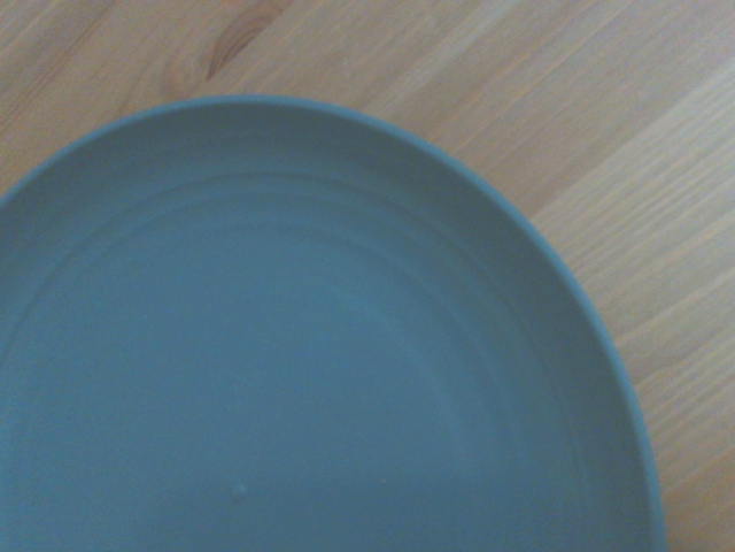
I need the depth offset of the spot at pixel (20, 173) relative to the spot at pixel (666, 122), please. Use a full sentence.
The front-to-back separation from the spot at pixel (666, 122) back to the spot at pixel (20, 173) is 0.055 m.
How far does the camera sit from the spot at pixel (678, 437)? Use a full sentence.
Looking through the camera, the spot at pixel (678, 437) is about 0.155 m away.
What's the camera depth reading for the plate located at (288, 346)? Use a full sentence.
The z-distance from the camera to the plate located at (288, 346) is 0.185 m.
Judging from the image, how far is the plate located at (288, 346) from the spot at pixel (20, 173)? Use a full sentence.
The 3D distance between the plate located at (288, 346) and the spot at pixel (20, 173) comes to 0.109 m.
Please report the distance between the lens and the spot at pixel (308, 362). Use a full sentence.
In this image, the depth of the spot at pixel (308, 362) is roughly 0.183 m.
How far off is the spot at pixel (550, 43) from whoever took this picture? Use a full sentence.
The camera depth at the spot at pixel (550, 43) is 0.178 m.
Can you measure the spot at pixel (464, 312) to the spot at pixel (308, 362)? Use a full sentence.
The spot at pixel (464, 312) and the spot at pixel (308, 362) sit about 0.043 m from each other.
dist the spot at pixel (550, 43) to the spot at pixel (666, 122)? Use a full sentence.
The estimated distance from the spot at pixel (666, 122) to the spot at pixel (550, 43) is 0.035 m.
